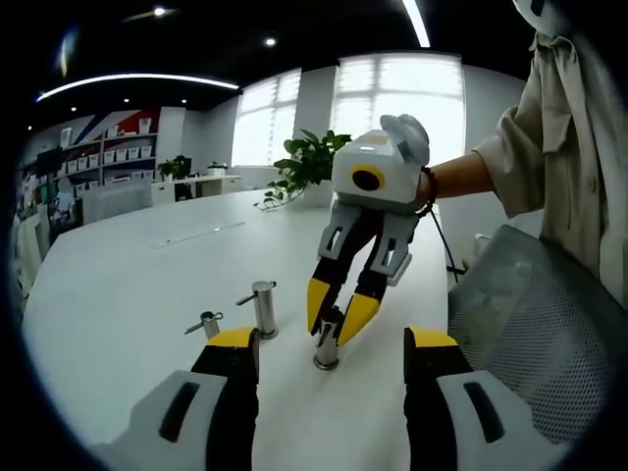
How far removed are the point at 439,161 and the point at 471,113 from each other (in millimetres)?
769

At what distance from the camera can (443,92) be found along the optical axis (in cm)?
170.7

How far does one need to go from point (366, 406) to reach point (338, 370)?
1.94 inches

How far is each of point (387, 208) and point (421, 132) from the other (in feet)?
0.246

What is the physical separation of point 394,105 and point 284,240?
2454mm

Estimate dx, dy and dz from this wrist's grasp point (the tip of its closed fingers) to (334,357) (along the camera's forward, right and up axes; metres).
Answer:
(0.058, 0.002, -0.053)

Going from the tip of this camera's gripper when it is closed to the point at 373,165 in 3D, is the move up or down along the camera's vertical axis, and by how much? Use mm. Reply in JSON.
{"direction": "up", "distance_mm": 113}

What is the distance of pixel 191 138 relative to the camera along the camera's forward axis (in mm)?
4137

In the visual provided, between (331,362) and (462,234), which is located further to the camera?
(462,234)

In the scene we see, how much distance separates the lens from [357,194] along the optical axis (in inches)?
7.08

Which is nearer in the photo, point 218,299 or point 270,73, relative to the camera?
point 218,299

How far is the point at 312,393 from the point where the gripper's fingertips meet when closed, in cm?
8.5

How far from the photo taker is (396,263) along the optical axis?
0.545ft

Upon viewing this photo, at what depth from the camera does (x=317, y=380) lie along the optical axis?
0.161m

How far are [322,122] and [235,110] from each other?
239.0 cm

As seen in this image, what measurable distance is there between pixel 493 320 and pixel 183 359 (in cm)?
36.2

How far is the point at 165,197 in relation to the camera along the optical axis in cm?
210.0

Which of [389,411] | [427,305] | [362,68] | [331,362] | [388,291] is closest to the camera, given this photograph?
[389,411]

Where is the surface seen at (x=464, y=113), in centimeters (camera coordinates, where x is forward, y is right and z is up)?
(165.6, 155.8, 143.8)

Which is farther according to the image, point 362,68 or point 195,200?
point 362,68

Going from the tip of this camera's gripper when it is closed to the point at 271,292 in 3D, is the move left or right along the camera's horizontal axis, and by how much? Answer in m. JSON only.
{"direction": "left", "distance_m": 0.059}

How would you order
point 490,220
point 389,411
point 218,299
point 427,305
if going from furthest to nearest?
1. point 490,220
2. point 427,305
3. point 218,299
4. point 389,411

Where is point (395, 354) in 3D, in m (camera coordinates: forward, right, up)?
(0.195, 0.075, -0.127)

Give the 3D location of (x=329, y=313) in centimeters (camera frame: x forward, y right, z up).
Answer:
(16.4, 0.1, -6.1)

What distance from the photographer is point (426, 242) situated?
0.590 metres

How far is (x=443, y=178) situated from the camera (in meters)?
0.235

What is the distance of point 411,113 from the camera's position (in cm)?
199.3
